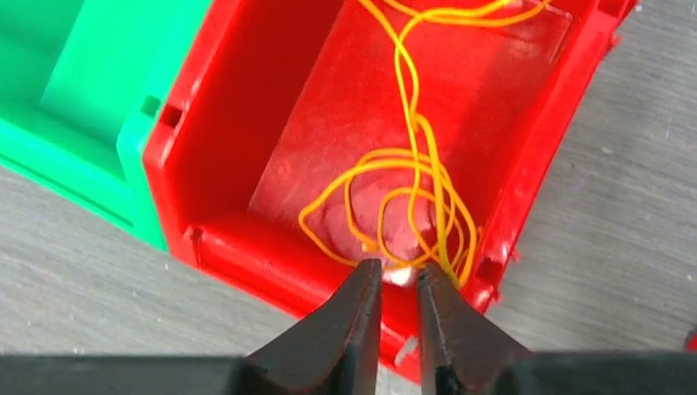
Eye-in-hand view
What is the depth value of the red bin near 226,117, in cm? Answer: Maybe 19.6 centimeters.
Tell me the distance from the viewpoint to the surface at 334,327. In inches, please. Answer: I'd say 3.7 inches.
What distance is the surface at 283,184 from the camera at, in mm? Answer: 246 millimeters or so.
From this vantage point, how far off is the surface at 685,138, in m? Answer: Looks like 0.213 meters.
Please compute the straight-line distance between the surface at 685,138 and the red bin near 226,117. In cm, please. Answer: Around 19.0 centimeters.
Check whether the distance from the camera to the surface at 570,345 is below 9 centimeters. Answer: No.
